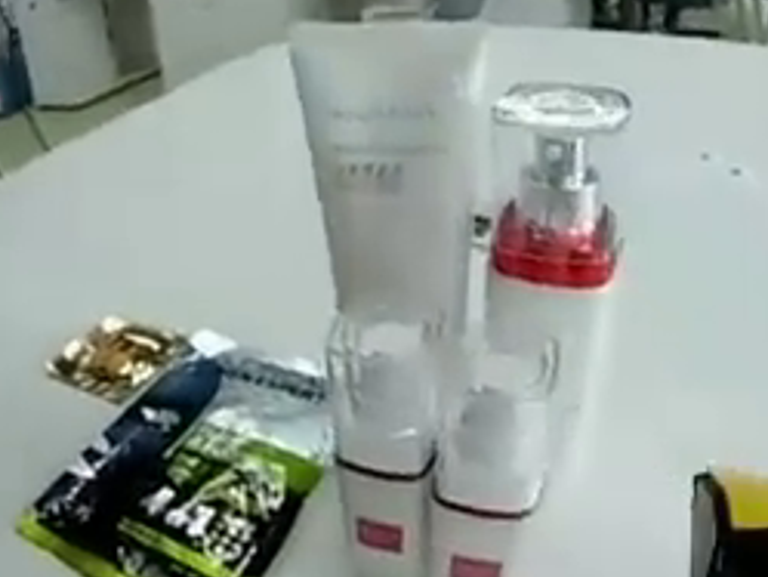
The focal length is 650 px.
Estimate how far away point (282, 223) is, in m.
0.498
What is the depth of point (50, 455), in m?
0.293
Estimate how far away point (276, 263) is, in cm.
44.7
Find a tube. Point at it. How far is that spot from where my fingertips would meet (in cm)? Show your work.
Where the fingertips would meet: pixel (369, 469), depth ≈ 12.8 cm
Tube: pixel (390, 91), depth ≈ 19.2 cm
Ahead = object depth - fingertip depth = 19.2 - 12.8 = 6.4 cm
Right of the fingertips ≈ 1.1 cm
Down from the fingertips ≈ -8.9 cm
Total distance = √(ahead² + right² + down²) = √(6.4² + 1.1² + (-8.9)²) = 11.0 cm
